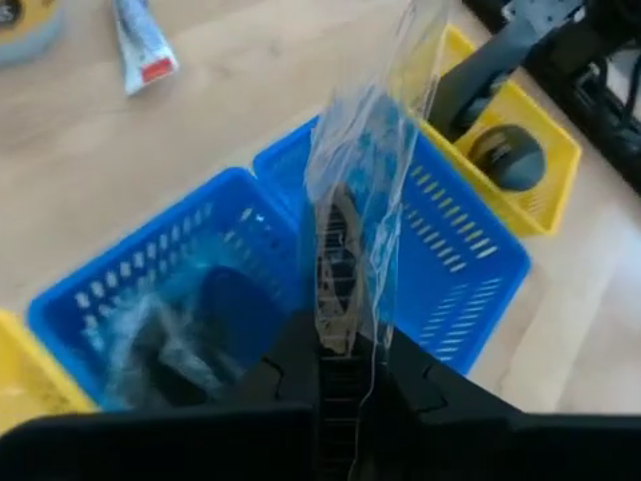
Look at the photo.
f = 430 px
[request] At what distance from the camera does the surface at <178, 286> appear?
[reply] I'd say 21.5 cm.
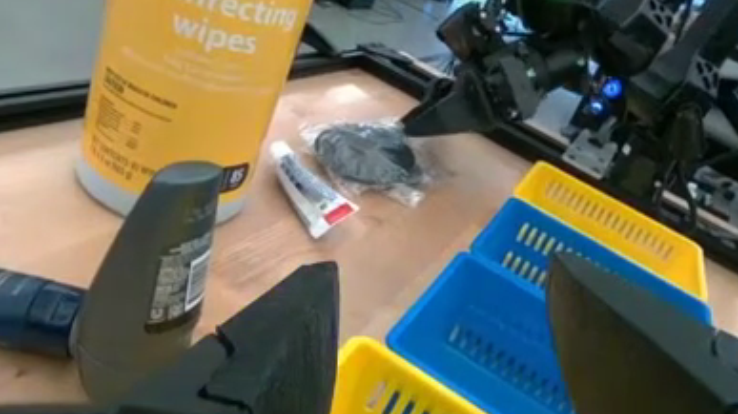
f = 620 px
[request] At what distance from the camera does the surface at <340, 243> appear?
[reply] I'd say 42.4 cm.
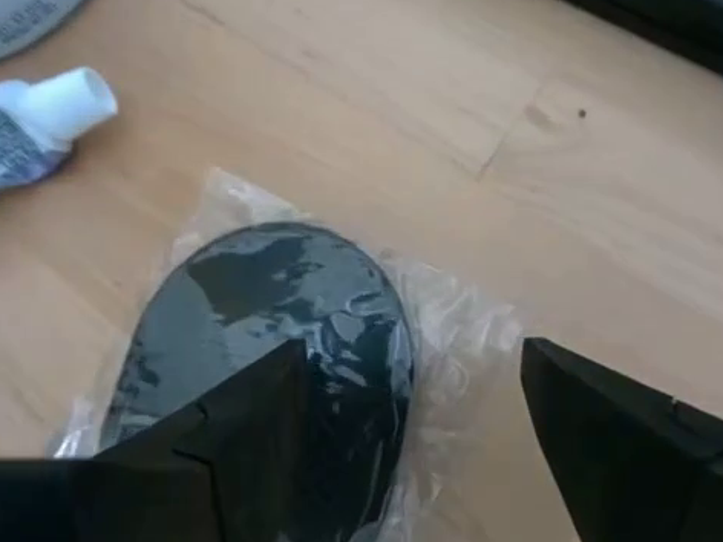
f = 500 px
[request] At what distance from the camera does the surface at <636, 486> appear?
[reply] I'd say 6.8 cm.
